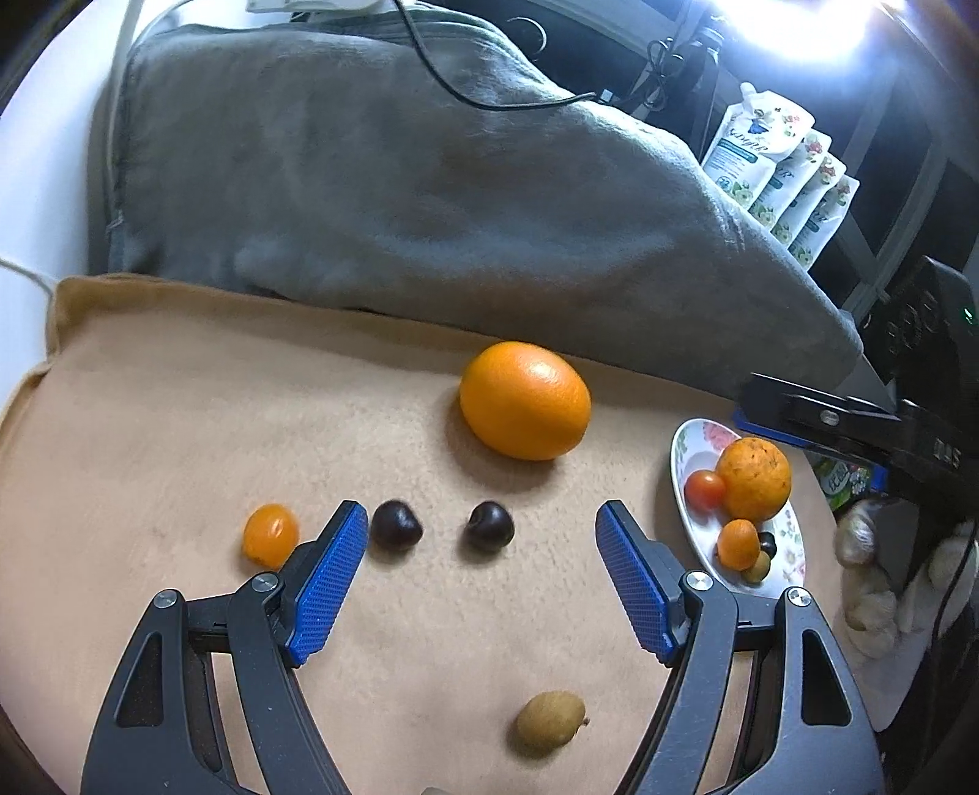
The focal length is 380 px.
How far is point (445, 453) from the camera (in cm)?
21.0
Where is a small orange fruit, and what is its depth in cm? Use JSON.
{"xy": [270, 539], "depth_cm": 13.0}
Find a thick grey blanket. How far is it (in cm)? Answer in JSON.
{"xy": [294, 161], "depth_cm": 16.1}
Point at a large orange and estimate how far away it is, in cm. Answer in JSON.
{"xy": [525, 401], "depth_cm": 19.1}
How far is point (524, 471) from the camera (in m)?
0.222
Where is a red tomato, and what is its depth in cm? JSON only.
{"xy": [705, 490], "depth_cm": 23.7}
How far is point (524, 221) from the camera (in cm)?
20.1
